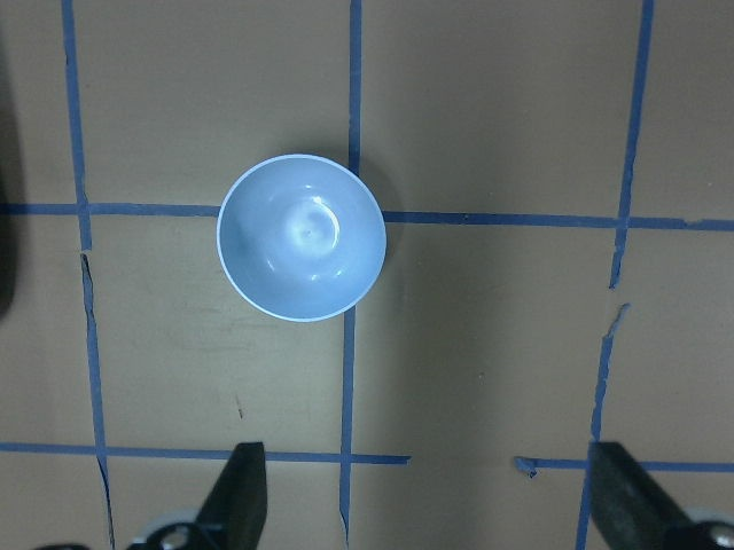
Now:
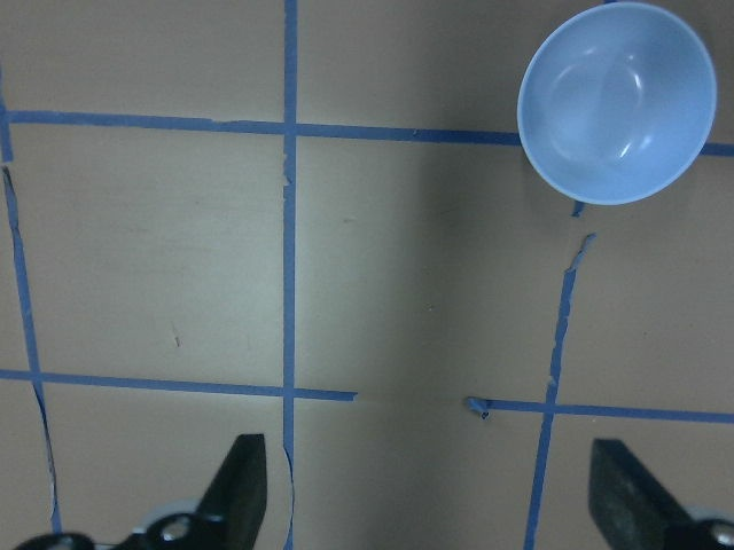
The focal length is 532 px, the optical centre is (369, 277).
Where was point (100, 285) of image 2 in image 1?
[168, 362]
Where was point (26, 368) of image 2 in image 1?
[92, 443]
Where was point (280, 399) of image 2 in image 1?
[337, 465]
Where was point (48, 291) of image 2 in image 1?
[118, 369]
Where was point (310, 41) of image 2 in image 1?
[370, 140]
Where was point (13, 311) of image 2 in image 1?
[82, 388]
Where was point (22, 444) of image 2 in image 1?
[83, 517]
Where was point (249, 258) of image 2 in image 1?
[311, 333]
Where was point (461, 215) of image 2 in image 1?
[507, 290]
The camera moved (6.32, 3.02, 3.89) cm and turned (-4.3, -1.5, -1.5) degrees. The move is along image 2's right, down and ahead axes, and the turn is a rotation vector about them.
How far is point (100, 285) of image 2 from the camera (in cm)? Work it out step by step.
In image 1: (168, 362)
Lens distortion: small
With the camera's turn undone = (168, 362) rotated by (4.3, 1.5, 1.5) degrees = (184, 316)
Parallax in x = 184 - 100 = 84 px
Pixels from centre = 184 - 369 = -185 px
Depth = (focal length * move right - pixels from centre * move ahead) / parallax = (532 * 6.32 - (-185) * 3.89) / 84 = (3362.24 - (-719.65)) / 84 = 4081.89 / 84 = 48.6 cm
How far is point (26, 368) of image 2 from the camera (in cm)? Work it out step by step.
In image 1: (92, 443)
Lens distortion: small
With the camera's turn undone = (92, 443) rotated by (4.3, 1.5, 1.5) degrees = (111, 391)
Parallax in x = 111 - 26 = 85 px
Pixels from centre = 111 - 369 = -258 px
Depth = (focal length * move right - pixels from centre * move ahead) / parallax = (532 * 6.32 - (-258) * 3.89) / 85 = (3362.24 - (-1003.62)) / 85 = 4365.86 / 85 = 51.4 cm
